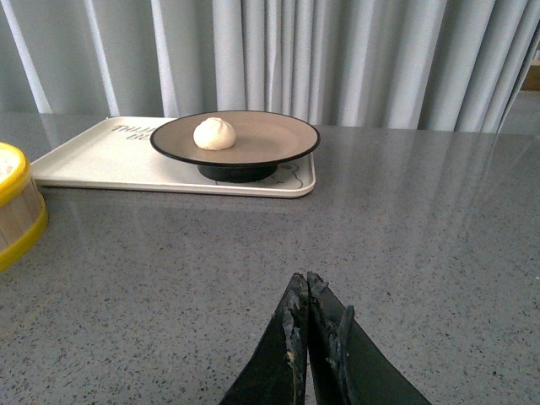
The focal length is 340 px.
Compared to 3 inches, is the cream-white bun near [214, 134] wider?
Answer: No
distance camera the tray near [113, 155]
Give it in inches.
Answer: Approx. 20.3 inches
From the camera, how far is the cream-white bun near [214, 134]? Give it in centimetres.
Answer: Approx. 45.8 centimetres
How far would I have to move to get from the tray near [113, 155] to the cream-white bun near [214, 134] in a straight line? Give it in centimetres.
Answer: Approx. 17.6 centimetres
